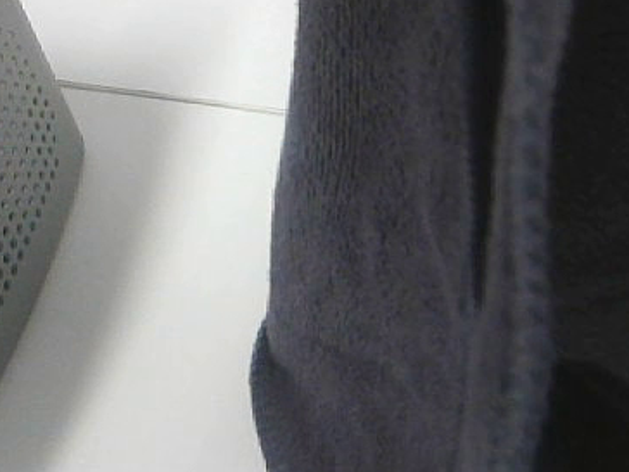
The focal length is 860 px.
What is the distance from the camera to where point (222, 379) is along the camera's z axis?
17.30 inches

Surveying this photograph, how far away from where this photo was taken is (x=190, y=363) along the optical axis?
1.475 ft

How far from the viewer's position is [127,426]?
0.432m

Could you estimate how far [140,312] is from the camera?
47.9cm

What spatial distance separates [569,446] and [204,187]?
1.432 feet

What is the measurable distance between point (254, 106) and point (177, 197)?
0.296 feet

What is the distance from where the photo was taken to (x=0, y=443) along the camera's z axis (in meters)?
0.438

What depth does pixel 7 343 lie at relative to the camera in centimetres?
46.2

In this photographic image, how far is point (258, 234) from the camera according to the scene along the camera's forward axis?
0.501 meters

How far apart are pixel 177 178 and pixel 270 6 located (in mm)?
185

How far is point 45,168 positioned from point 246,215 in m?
0.122

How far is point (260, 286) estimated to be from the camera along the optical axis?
0.475 m

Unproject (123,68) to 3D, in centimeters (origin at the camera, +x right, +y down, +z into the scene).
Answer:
(-14.4, -12.7, 64.0)

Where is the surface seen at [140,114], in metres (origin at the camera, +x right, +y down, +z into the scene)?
(-0.122, -0.085, 0.600)

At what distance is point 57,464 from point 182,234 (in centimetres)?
15.2

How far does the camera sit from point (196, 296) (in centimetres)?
47.9

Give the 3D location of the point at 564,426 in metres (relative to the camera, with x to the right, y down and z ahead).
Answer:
(0.032, 0.024, 0.117)

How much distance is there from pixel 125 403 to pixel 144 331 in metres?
0.045
